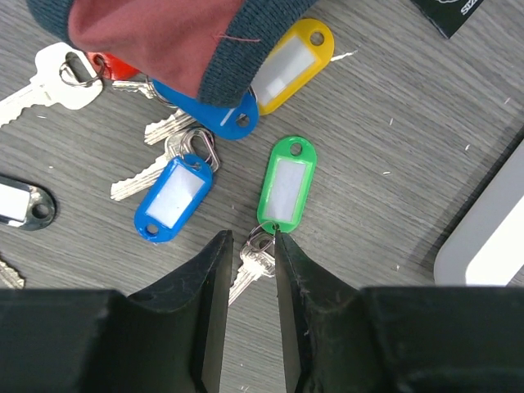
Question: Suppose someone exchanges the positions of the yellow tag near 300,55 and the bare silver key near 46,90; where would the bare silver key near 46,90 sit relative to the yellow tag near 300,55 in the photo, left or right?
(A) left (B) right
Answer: B

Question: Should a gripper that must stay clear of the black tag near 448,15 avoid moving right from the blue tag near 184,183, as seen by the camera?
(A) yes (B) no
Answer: A

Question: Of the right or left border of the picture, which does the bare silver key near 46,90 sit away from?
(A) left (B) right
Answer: B

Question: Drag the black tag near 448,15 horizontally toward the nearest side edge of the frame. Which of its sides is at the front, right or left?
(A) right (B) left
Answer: A

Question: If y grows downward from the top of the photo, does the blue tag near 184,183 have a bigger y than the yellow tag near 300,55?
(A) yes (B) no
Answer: A

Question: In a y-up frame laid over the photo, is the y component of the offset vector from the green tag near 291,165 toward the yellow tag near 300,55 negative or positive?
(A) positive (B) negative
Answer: A

